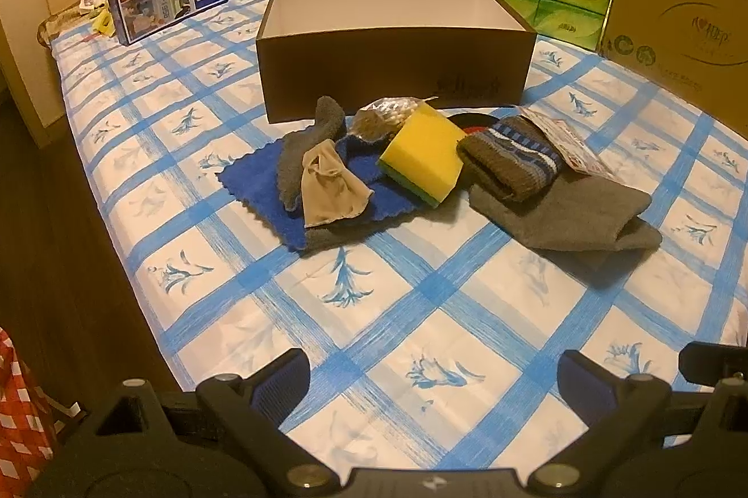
Q: quick one: does the yellow sponge move right or left to get to the blue cloth at x=249, y=178?
A: Left.
Q: which direction does the blue-checked bed cover at x=432, y=330 need to be dragged to reach the blue cloth at x=249, y=178, right or left?
A: Left.
Q: Compared with 4 cm, is the yellow sponge narrower? Reply YES or NO.
A: NO.
Q: Camera directions only: what left/right, up/down and forward/back move takes the grey sock at x=328, y=117 to the blue cloth at x=249, y=178? I need it in centimetres.
A: Left: 8.1 cm, then down: 7.2 cm, then back: 2.7 cm.
Q: The grey sock doesn't move. Which direction in the frame, up or down, does the brown box at x=353, y=40 have to travel to reach it?
A: Down.
Q: What displacement of the yellow sponge at x=423, y=160, in camera-frame left/right, up/down and forward/back, would make it coincide with the brown box at x=353, y=40? I need it in centimetres.
A: Left: 8.2 cm, then up: 15.8 cm, then forward: 5.9 cm.
